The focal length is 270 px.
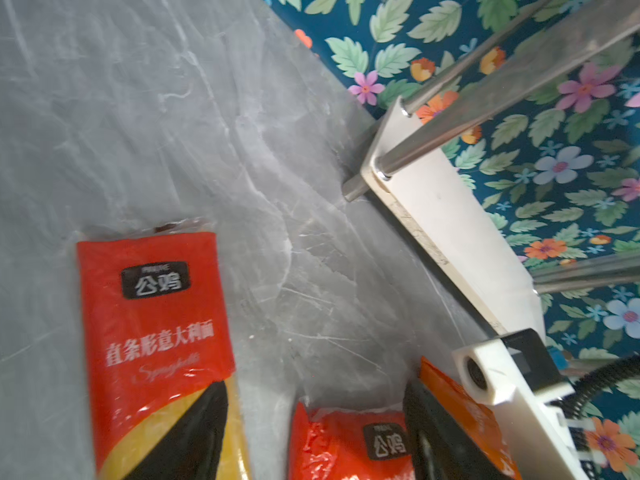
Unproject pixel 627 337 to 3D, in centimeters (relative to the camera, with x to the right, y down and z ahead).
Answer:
(72.6, 21.4, 62.4)

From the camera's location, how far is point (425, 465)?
0.256 feet

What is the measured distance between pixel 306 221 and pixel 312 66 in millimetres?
256

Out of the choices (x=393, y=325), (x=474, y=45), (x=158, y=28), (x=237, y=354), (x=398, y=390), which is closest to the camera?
(x=237, y=354)

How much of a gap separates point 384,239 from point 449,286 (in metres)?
0.180

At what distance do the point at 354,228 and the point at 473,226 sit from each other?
0.762 feet

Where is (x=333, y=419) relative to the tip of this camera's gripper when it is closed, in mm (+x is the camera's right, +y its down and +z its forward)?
(10, 95, 137)

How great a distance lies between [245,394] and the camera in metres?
0.223

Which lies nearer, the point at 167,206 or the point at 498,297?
the point at 167,206

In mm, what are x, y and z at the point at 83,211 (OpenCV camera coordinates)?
(-170, -19, 194)

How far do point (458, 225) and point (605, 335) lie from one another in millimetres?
594

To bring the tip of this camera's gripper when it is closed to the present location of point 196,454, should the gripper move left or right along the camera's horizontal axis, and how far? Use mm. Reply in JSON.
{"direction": "left", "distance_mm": 34}

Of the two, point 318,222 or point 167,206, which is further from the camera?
point 318,222

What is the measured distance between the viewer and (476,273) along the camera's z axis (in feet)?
1.348

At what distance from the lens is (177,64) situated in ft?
0.902

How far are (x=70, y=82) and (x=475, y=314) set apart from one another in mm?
638

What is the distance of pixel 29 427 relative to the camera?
5.91 inches

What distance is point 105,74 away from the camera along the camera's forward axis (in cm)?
23.0

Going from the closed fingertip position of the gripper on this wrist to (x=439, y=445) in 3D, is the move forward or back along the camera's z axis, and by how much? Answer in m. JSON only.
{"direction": "back", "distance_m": 0.022}

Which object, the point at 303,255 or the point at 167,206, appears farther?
the point at 303,255

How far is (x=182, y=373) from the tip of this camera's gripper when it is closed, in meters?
0.133

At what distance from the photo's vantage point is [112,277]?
0.574 ft

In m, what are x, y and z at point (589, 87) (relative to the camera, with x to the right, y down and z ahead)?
(0.422, -0.224, 0.418)

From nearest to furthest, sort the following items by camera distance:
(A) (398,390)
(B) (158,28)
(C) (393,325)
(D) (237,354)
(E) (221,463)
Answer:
(E) (221,463) → (D) (237,354) → (B) (158,28) → (A) (398,390) → (C) (393,325)

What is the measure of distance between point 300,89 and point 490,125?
36.4 centimetres

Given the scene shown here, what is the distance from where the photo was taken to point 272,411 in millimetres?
231

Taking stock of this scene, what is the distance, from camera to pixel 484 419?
224mm
